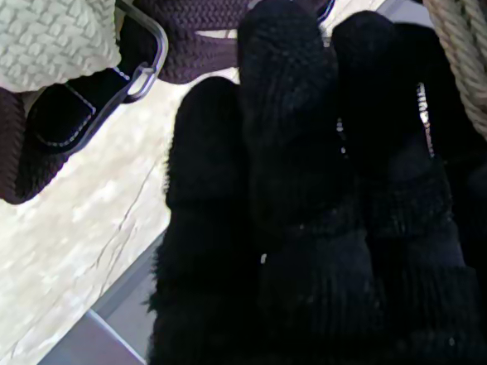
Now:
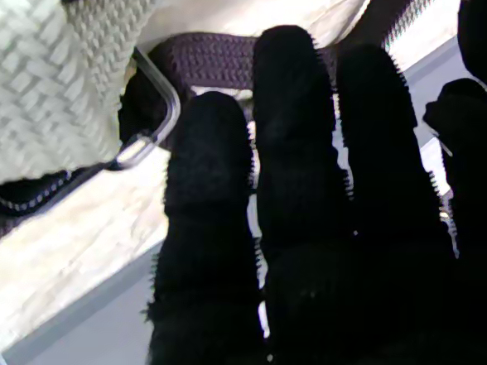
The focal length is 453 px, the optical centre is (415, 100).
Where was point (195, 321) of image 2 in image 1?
on the gripper
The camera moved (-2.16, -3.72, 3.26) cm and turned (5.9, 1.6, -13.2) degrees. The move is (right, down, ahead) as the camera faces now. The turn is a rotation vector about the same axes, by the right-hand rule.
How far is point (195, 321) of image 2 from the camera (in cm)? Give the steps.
Same point in image 1: it moves with the camera, so can't triangulate
Depth by eye ~ 8.4 cm
